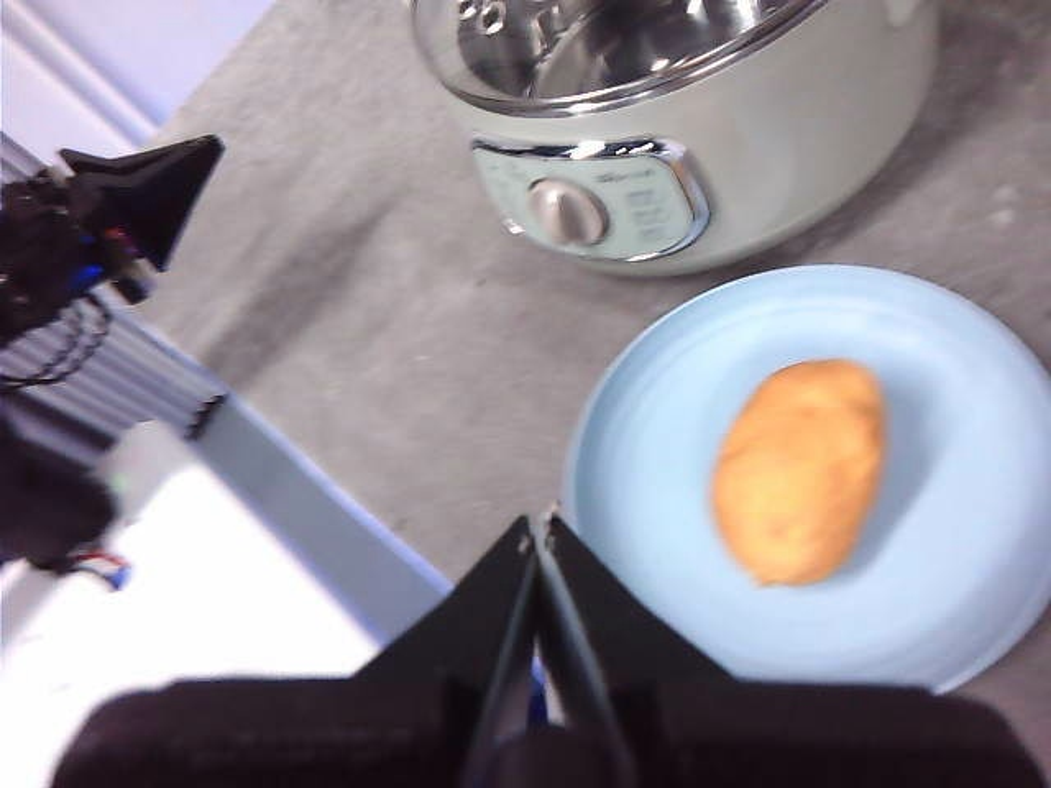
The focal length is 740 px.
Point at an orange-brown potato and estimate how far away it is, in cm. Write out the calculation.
Pixel: (803, 470)
Edges: (798, 363), (798, 585)
Size in pixels = 585 − 363 = 222 px
Real size ≈ 8.8 cm
Distance = focal length × real size ÷ size in pixels = 740 × 8.8 ÷ 222 = 29.3 cm
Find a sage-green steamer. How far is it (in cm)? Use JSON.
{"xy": [657, 146], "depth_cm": 30.9}
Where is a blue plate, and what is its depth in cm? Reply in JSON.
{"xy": [657, 429], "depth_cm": 36.5}
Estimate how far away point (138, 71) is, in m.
1.285
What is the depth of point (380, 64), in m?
0.632
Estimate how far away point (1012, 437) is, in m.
0.299
